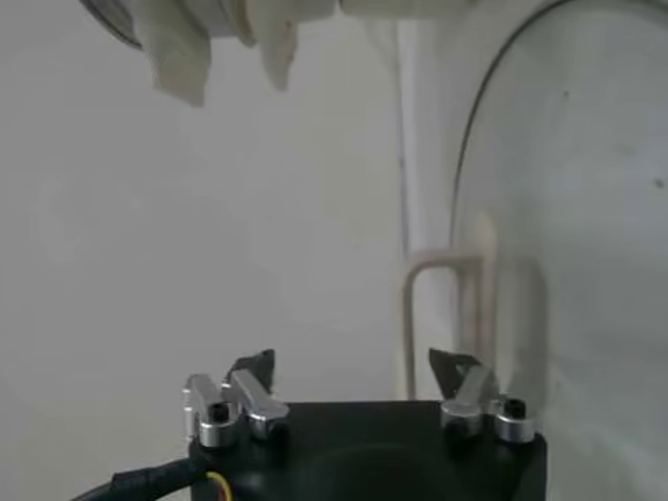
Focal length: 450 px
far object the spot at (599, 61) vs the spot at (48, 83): The spot at (48, 83).
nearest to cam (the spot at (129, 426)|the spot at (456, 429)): The spot at (456, 429).
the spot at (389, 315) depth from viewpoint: 613 mm.
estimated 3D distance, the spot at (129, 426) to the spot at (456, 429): 614 mm.
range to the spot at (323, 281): 610 mm.
